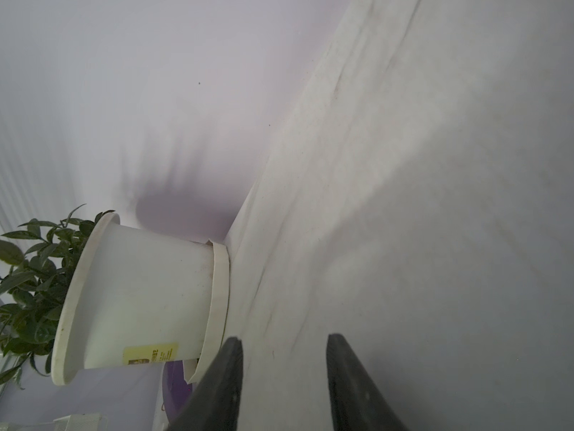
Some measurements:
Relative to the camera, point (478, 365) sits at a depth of 6.6 cm.
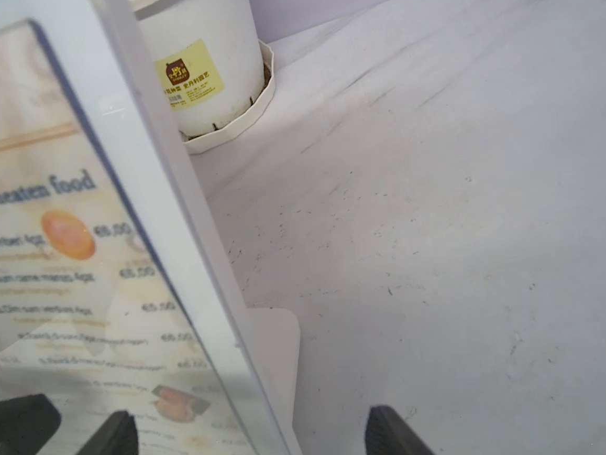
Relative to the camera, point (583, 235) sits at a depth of 23.3 cm.
